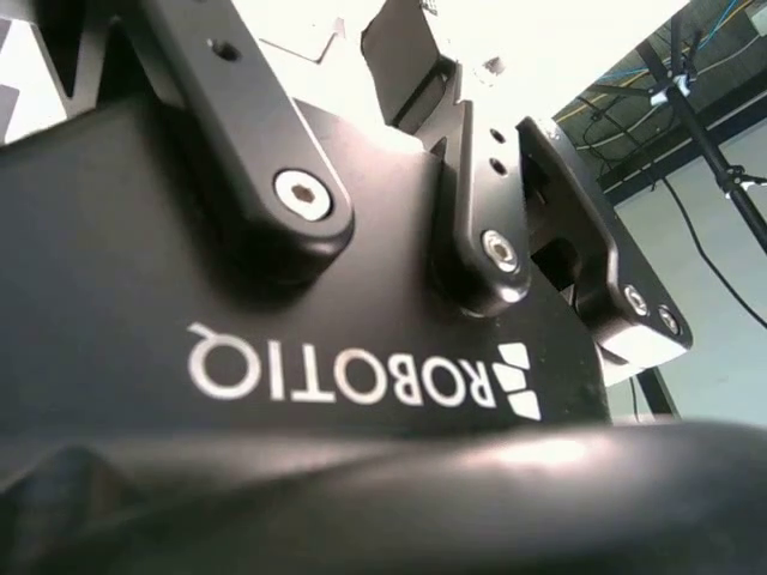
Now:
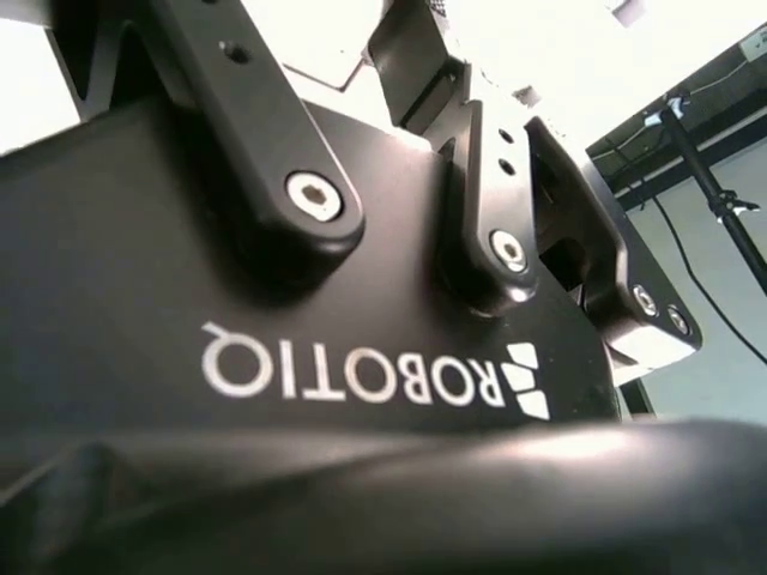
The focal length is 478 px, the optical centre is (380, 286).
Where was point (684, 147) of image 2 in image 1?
[692, 126]
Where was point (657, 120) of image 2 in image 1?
[663, 98]
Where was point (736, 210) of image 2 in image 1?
[744, 184]
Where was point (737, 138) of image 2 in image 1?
[749, 114]
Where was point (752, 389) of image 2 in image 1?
out of view
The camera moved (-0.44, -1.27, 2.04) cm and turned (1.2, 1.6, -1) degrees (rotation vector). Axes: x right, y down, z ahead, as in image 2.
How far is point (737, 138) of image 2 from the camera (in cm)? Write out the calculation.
Same point in image 1: (749, 114)
Lens distortion: small
Without the rotation = (749, 114) rotated by (-1.2, -1.6, 1) degrees = (728, 135)
Parallax in x = 728 − 737 = -9 px, too small to triangulate
Depth ≈ 108.4 cm
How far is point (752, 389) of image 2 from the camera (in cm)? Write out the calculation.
Same point in image 1: out of view, so can't triangulate
Depth ≈ 112.0 cm
